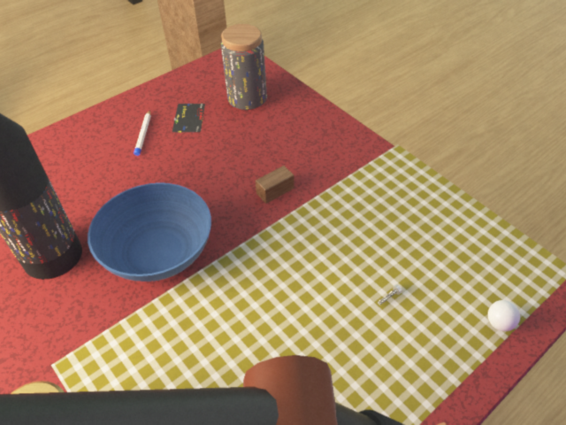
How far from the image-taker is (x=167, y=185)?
0.893 m

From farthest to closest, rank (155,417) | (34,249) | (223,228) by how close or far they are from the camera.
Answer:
(223,228), (34,249), (155,417)

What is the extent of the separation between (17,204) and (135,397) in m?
0.457

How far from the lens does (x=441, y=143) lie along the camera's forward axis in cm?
238.5

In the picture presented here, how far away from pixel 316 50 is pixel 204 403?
2.677 metres

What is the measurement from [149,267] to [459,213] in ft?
1.663

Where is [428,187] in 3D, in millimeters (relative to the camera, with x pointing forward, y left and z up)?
(959, -254, 44)

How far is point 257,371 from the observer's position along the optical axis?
1.411ft

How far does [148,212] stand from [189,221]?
0.070 metres

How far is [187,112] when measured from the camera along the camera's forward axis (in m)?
1.107

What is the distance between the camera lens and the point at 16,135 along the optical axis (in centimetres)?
70.1

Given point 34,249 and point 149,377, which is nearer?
point 149,377

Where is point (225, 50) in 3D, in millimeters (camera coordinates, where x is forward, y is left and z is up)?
(1017, 103, 294)

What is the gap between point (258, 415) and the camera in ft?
1.293

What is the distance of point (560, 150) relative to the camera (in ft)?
7.684

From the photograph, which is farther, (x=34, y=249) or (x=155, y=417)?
(x=34, y=249)

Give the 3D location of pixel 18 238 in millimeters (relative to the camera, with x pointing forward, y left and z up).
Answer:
(782, 359, -35)

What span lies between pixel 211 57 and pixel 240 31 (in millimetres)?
218

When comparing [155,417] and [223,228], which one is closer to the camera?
[155,417]

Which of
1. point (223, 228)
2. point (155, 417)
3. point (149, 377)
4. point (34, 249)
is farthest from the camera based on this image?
point (223, 228)

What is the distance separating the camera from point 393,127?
96.85 inches

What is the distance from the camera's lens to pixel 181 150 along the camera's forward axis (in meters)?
1.037

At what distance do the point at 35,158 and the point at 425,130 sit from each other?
1.976 meters
